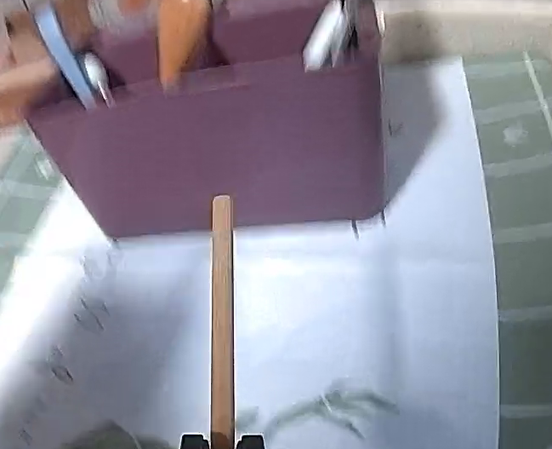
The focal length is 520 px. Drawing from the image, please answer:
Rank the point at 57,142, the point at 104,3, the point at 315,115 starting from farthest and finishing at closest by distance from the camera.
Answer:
the point at 104,3, the point at 57,142, the point at 315,115

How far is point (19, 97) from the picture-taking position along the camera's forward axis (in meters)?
0.460

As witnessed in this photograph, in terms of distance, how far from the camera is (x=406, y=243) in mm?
274

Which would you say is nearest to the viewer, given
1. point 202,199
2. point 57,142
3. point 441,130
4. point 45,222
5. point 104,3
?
point 57,142

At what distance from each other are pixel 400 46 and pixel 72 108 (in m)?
0.243

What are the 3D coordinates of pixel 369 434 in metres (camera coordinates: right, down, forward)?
(0.041, 0.087, 0.207)

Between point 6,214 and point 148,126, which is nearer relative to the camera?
point 148,126

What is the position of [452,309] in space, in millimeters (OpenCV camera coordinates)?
(86, 38, 239)

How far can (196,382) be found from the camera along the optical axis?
242 millimetres

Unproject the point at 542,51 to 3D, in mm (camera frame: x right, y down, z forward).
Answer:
(198, -135, 340)

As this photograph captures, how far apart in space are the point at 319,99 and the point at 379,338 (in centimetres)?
11.3

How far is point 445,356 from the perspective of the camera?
22.4 cm

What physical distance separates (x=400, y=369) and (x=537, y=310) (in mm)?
73

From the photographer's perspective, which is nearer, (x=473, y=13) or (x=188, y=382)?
(x=188, y=382)

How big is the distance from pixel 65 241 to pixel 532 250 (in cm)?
28.8

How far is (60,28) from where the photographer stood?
0.277 metres

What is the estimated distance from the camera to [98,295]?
0.970ft

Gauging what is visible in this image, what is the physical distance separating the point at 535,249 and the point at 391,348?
9.2 centimetres

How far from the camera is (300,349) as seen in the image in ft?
0.798

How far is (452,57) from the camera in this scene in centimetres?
36.6

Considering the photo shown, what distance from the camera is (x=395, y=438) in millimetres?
203

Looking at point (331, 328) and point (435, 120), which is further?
point (435, 120)

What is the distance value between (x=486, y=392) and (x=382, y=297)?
0.071 meters
